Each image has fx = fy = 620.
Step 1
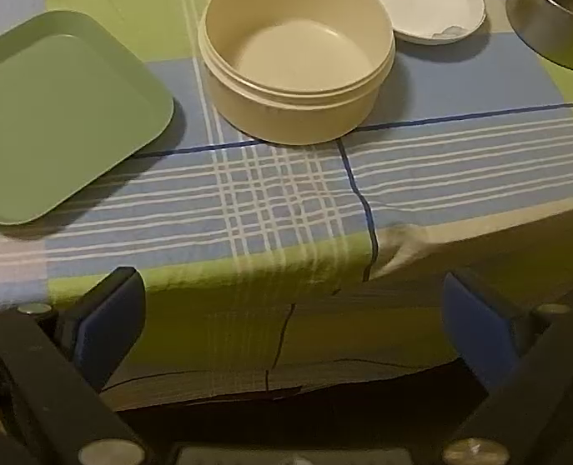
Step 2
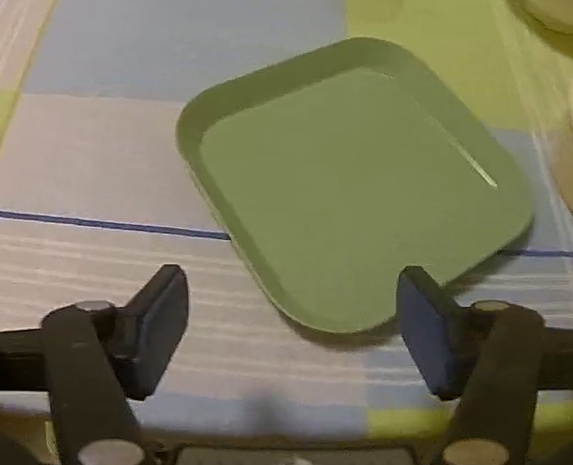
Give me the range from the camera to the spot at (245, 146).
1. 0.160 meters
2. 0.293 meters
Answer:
2
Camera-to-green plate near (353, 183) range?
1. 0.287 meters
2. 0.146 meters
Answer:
1
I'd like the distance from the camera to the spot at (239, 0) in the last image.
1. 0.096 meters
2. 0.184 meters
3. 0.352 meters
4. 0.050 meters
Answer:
3
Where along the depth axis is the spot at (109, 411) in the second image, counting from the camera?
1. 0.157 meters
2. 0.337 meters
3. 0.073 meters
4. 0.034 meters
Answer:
3
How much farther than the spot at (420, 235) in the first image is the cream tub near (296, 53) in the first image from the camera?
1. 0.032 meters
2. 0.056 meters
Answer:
2
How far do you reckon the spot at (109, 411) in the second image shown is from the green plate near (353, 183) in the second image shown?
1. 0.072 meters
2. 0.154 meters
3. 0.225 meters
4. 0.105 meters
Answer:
3
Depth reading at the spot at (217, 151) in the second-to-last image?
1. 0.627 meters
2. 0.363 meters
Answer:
2
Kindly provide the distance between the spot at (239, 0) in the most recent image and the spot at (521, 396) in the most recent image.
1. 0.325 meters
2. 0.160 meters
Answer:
1
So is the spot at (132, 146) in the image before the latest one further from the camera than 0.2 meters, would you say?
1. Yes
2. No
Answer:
1
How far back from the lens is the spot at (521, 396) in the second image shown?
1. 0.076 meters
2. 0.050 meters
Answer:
1
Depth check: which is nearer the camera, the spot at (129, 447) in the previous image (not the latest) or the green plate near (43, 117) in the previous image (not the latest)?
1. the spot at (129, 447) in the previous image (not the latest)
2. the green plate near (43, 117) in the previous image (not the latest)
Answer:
1
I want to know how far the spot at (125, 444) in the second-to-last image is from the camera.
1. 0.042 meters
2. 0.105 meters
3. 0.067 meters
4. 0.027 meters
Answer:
3
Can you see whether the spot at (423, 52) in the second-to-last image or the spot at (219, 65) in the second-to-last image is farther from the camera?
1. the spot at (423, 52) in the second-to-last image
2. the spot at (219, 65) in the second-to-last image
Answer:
1
